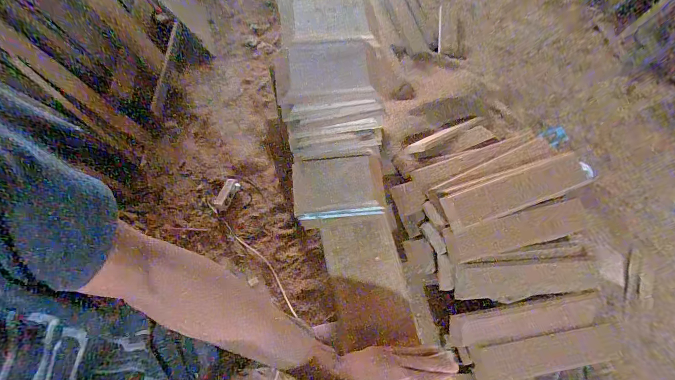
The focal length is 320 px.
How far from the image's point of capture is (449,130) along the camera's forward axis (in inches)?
53.42

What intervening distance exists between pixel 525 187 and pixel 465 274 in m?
0.340

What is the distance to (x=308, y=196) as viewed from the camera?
1.930ft

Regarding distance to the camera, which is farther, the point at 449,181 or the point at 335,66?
the point at 449,181

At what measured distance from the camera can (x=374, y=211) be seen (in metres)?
0.608

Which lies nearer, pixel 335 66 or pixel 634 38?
pixel 335 66

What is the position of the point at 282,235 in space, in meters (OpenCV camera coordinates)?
(-0.105, 0.087, 0.612)

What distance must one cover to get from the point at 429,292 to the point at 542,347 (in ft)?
1.317

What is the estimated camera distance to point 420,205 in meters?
1.103

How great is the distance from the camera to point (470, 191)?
1010 mm

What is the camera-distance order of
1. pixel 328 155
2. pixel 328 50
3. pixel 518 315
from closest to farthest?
pixel 328 50, pixel 328 155, pixel 518 315

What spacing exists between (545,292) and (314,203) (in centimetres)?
87.4

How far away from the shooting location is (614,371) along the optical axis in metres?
1.083

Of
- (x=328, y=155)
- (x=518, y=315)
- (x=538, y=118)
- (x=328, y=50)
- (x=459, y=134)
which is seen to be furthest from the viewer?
(x=538, y=118)

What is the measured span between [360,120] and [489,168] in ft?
2.299

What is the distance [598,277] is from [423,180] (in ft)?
2.254

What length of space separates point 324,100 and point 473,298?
81.4 centimetres

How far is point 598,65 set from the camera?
175.1cm

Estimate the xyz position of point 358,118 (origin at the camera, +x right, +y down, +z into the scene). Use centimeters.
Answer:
(3.7, -12.7, 56.9)

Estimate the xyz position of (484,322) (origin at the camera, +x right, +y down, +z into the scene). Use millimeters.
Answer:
(451, 408, 991)

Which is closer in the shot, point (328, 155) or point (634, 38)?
point (328, 155)

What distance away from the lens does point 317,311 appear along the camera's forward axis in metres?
0.618

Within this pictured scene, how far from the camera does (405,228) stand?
3.698ft
